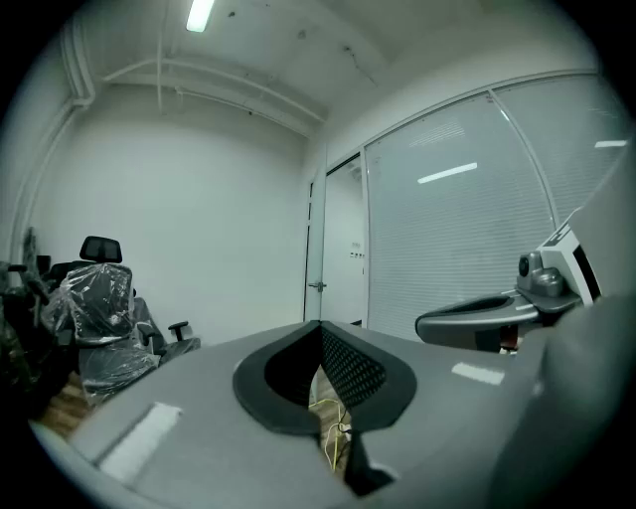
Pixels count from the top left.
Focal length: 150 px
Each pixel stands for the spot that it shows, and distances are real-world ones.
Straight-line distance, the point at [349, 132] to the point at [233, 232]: 173 centimeters.
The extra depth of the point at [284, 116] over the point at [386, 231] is 64 centimeters.
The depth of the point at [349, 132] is 143 centimeters.
